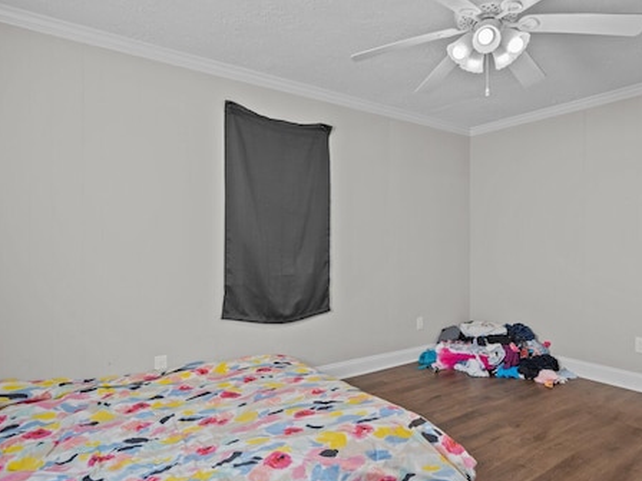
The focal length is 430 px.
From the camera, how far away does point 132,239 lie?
9.68 feet

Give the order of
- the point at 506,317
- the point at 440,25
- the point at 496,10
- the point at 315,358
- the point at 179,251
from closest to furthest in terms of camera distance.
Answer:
the point at 496,10
the point at 440,25
the point at 179,251
the point at 315,358
the point at 506,317

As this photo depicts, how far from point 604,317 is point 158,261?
12.1 ft

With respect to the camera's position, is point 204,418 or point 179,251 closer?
point 204,418

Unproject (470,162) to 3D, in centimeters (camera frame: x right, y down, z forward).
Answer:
(171, -89, 478)

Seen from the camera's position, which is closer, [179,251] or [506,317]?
[179,251]

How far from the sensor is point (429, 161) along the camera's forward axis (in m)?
4.43

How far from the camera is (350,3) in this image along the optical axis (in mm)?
2321

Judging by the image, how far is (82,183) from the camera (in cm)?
279

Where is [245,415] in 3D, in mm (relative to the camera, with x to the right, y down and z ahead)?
(-379, 902, 2250)

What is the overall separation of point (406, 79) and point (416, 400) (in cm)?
251

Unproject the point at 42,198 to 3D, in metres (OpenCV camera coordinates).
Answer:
(-1.65, -0.25, 2.67)

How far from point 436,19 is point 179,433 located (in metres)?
2.59

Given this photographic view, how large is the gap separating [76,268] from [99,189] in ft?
1.68

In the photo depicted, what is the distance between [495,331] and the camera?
13.7ft

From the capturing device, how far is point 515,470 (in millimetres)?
2206

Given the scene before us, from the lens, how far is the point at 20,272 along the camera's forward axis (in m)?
2.61

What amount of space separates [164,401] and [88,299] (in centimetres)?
84

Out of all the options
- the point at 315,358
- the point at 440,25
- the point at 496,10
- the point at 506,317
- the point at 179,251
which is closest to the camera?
the point at 496,10

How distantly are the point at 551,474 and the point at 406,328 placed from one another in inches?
84.6

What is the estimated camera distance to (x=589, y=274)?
3730 millimetres

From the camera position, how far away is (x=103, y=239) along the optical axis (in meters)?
2.85
